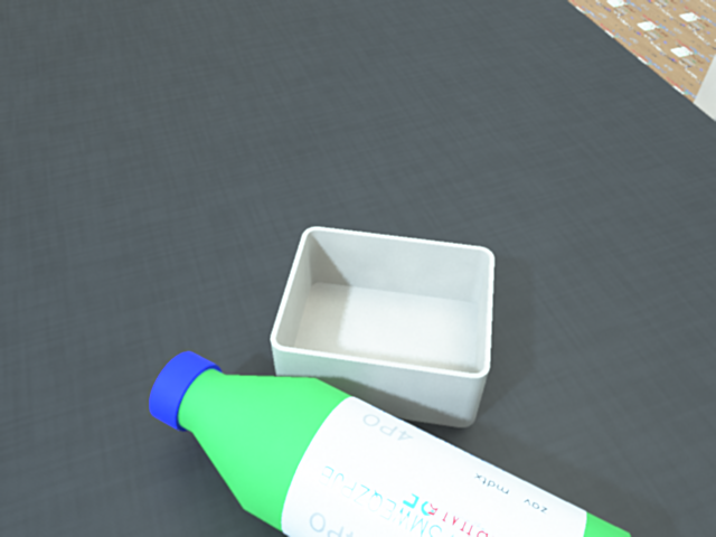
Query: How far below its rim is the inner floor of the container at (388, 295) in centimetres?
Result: 3.9 centimetres
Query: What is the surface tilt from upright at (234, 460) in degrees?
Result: 33°
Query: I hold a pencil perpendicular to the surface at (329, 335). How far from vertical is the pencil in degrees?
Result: 0°
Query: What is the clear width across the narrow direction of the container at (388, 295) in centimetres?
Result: 7.0 centimetres
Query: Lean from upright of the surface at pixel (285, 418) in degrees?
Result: 85°
